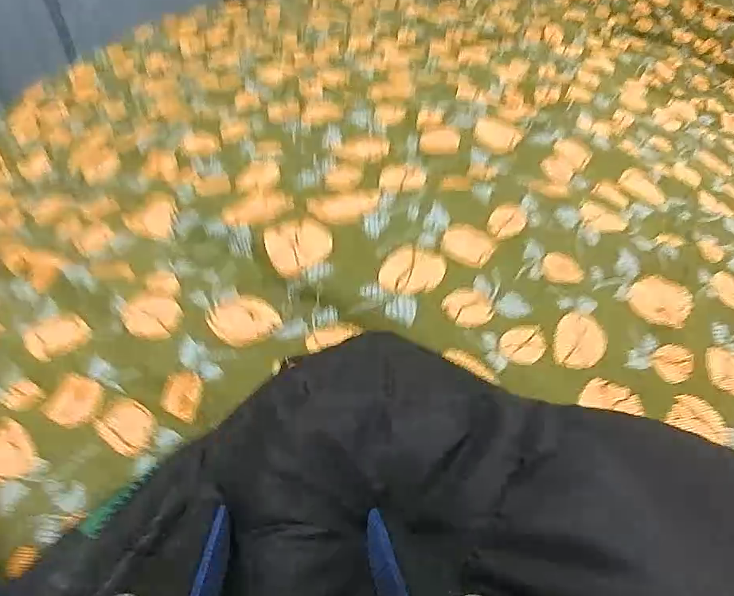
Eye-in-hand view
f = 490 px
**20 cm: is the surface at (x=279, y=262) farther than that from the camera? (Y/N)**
Y.

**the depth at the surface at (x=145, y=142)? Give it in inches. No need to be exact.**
18

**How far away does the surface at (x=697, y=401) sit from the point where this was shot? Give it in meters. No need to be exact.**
0.24

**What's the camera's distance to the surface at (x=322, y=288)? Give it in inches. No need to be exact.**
12

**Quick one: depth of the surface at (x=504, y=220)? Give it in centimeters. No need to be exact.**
33

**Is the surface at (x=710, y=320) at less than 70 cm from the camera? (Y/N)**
Y.

